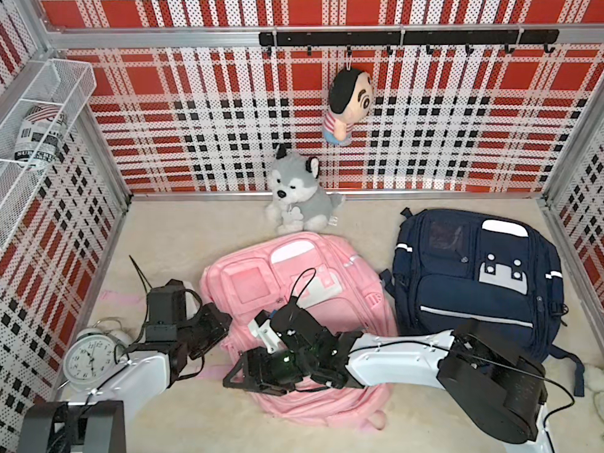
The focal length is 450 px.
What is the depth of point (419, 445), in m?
0.85
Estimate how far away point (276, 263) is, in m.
1.01
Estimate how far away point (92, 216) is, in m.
1.14
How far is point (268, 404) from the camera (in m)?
0.84
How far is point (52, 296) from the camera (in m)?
0.96
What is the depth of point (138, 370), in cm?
58.0
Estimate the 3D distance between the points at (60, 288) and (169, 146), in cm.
42.9
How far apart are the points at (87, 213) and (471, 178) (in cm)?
101.4
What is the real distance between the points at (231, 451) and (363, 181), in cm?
77.0
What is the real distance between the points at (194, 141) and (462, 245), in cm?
71.9
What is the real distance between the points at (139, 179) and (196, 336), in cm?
60.9
